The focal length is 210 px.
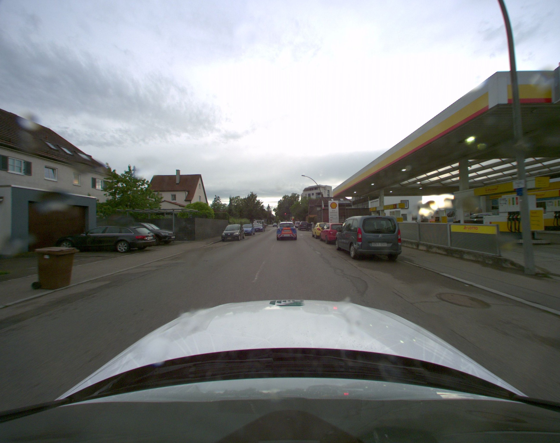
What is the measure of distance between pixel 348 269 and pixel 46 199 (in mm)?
15958

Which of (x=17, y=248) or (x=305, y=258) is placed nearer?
(x=305, y=258)

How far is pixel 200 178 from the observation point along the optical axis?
39936 millimetres

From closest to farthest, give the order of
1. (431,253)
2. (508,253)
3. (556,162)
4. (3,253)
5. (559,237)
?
(508,253), (431,253), (3,253), (559,237), (556,162)

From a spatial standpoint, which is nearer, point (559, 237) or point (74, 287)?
point (74, 287)

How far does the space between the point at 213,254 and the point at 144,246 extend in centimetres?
422

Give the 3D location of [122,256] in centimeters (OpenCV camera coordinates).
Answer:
(-780, 173, 1012)

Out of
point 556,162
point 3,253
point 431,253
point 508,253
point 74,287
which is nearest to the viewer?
point 74,287

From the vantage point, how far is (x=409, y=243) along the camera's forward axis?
1137 centimetres

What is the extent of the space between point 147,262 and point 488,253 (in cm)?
1298

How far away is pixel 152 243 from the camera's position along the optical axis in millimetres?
11943

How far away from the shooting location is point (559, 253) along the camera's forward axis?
721 cm

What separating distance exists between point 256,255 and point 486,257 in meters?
8.47

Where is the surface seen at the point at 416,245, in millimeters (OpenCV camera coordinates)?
(6817, 1281, 10815)

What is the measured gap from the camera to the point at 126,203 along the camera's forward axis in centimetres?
2010

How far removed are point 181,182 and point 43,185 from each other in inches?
804

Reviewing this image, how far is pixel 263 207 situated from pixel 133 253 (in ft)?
137

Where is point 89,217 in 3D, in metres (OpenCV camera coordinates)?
(-12.94, -0.15, 13.93)

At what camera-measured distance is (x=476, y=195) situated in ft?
39.3

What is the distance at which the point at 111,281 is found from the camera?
6.21 metres

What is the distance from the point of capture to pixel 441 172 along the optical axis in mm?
17665

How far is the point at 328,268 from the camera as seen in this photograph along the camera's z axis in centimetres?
691
